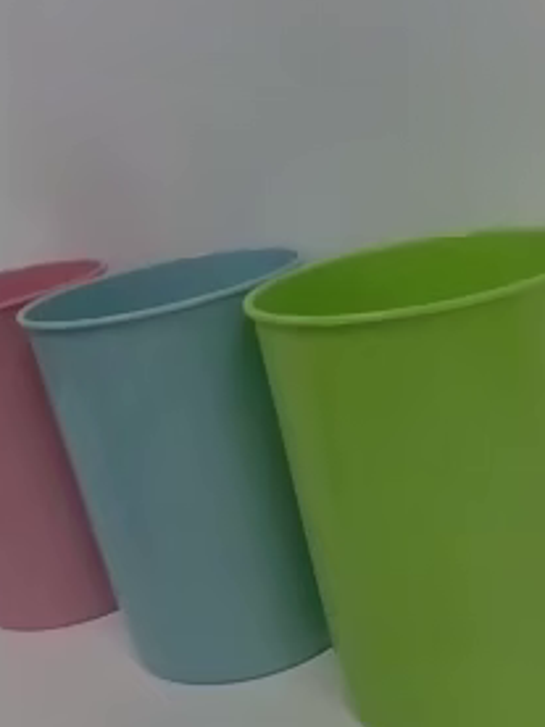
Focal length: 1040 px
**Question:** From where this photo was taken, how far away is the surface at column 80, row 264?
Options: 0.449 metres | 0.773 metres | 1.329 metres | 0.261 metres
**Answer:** 0.773 metres

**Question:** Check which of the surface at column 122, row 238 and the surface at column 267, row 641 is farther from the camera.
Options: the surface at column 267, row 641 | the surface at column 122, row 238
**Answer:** the surface at column 122, row 238

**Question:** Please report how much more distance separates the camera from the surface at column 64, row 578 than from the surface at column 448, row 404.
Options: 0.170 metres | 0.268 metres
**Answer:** 0.268 metres

